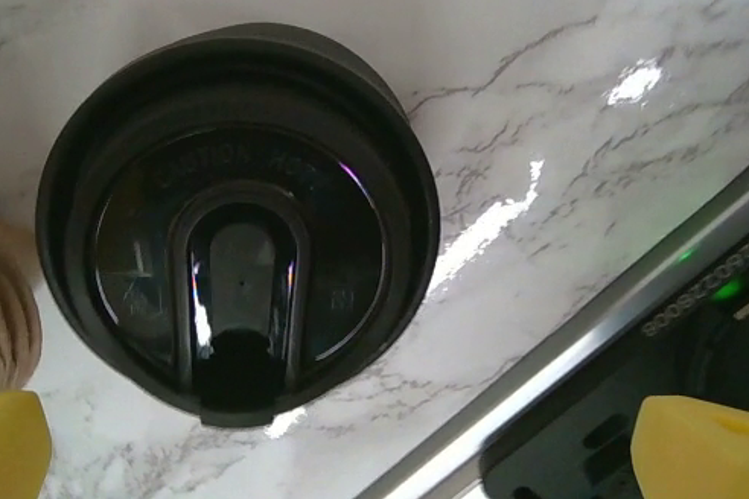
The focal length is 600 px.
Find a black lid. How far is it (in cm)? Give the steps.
Pixel: (238, 210)
Endpoints: (65, 314), (410, 131)
Size in the image = √((410 − 65)² + (314 − 131)²) = 391 px
Real size ≈ 8.4 cm
Distance = focal length × real size / size in the image = 600 × 8.4 / 391 = 12.9 cm
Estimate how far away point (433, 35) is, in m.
0.165
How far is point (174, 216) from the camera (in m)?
0.120
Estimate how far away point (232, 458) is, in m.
0.214
